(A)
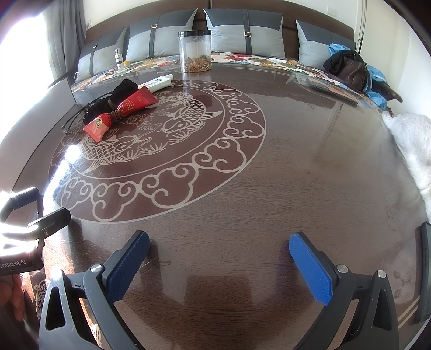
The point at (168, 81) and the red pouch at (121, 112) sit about 12.8 centimeters from each other.
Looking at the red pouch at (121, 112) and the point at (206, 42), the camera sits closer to the red pouch at (121, 112).
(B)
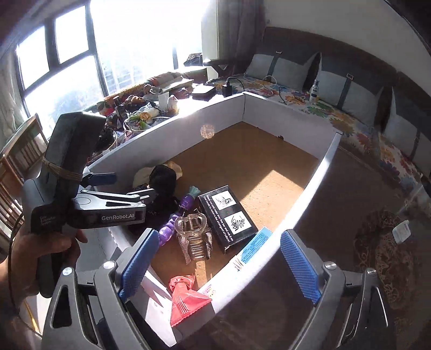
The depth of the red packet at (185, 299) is 12.1 centimeters.
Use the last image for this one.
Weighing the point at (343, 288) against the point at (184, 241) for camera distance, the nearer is the point at (343, 288).
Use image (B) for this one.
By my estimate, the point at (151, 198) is 20.4 centimeters from the camera.
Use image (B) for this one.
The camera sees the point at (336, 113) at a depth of 79.5 centimeters.
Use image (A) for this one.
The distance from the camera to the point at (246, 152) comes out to 16.7 centimeters.
